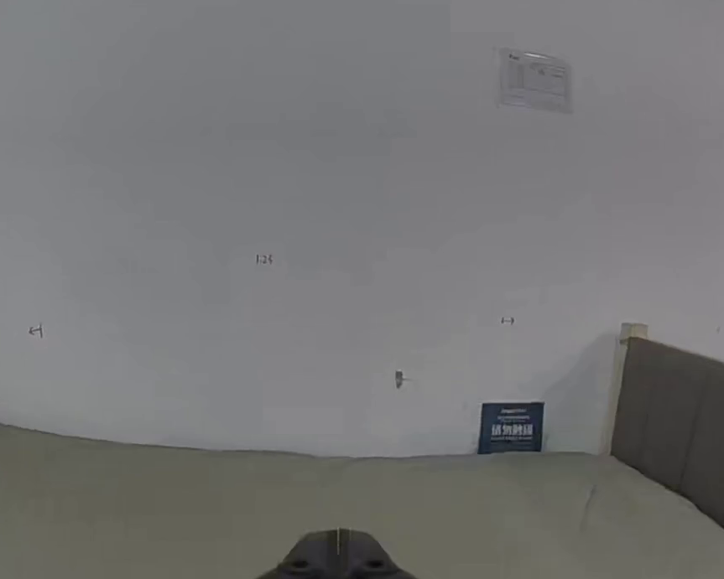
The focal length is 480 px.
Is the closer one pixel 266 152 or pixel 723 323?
pixel 266 152

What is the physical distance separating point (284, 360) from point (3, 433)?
801mm

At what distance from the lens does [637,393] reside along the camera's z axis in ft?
3.370

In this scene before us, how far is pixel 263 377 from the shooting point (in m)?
1.137

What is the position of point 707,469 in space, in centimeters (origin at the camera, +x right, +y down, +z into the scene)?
(67.1, 33.0, 71.7)

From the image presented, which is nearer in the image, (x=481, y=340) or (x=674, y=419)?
(x=674, y=419)

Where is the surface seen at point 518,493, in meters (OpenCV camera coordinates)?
(0.329, 0.417, 0.892)

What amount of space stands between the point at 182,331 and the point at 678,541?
115.3 centimetres

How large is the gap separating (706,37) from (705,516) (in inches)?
57.18

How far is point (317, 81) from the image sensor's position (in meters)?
1.111

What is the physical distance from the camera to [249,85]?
1.099 meters

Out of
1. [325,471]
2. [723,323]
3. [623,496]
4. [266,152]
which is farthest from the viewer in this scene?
[723,323]

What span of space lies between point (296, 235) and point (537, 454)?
81.7cm

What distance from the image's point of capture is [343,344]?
1.149m

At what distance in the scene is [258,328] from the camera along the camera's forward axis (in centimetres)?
113.2

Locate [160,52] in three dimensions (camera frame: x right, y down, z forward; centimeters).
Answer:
(-51.2, -62.6, 107.4)

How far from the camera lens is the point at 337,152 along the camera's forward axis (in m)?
1.125

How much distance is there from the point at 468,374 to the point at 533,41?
918mm

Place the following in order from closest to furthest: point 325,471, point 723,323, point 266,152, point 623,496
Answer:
point 623,496, point 325,471, point 266,152, point 723,323

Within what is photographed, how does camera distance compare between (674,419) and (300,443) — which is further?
(300,443)

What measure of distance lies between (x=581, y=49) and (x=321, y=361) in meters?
1.121

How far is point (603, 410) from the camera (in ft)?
3.961

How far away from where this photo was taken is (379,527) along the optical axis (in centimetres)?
76.5
